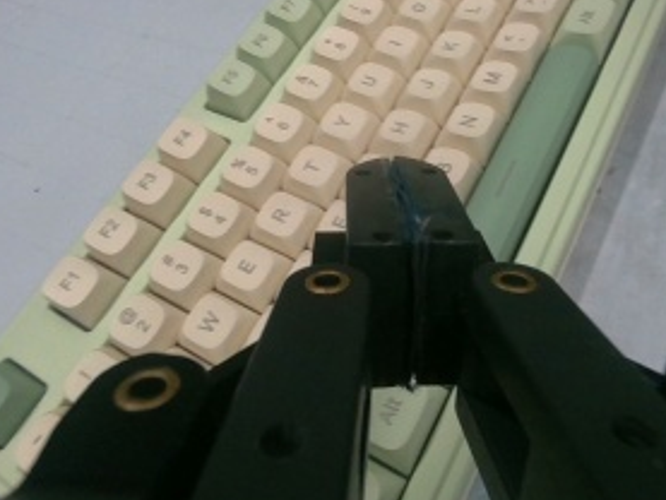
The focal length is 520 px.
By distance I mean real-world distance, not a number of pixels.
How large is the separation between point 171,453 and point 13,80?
30.6 cm

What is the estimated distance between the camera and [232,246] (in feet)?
0.525

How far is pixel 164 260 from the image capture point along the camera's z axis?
0.157 meters

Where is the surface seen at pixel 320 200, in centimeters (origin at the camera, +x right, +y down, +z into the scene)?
(-0.3, -1.5, 16.1)

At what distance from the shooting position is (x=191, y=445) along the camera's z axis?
2.32 inches

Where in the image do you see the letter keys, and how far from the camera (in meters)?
(335,118), 0.170 meters

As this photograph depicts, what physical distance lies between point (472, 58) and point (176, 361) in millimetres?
147

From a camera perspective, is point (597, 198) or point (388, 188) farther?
point (597, 198)

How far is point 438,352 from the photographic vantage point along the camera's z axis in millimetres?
87

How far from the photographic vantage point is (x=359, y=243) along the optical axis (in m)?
0.085

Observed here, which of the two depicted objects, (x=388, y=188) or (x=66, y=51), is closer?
(x=388, y=188)

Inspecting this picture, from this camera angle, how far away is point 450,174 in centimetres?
15.0

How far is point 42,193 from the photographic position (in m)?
0.241

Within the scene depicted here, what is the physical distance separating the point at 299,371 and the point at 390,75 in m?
0.136

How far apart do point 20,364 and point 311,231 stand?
9.5 cm

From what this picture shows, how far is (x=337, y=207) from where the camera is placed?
15.5cm

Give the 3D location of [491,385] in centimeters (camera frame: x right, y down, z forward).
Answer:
(2.4, 2.0, 7.7)

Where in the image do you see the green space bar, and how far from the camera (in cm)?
[532,118], 15.4 cm

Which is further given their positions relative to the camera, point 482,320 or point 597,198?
point 597,198
